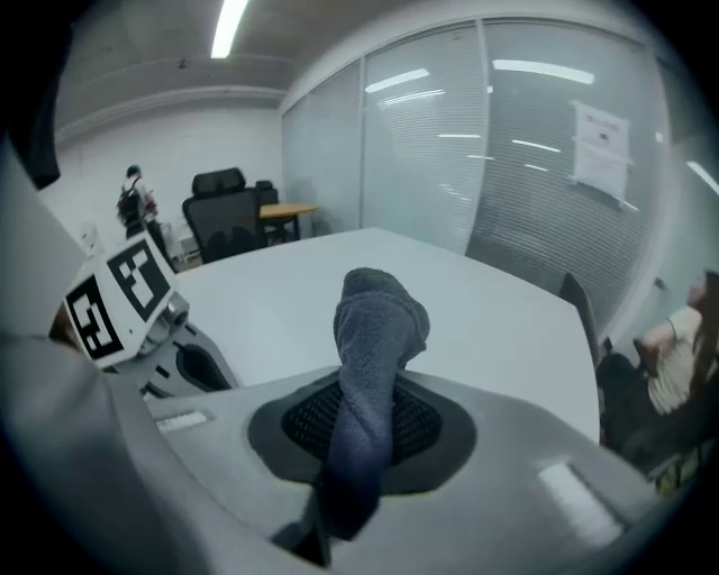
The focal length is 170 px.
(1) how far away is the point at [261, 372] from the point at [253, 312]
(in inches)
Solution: 5.5 inches.
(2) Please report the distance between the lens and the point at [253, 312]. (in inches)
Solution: 11.6 inches.
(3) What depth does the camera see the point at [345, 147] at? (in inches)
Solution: 59.5 inches.
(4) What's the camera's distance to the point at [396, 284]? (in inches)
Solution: 4.6 inches.
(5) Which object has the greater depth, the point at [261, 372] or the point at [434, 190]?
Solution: The point at [434, 190].
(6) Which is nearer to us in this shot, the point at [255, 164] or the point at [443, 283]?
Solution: The point at [443, 283].
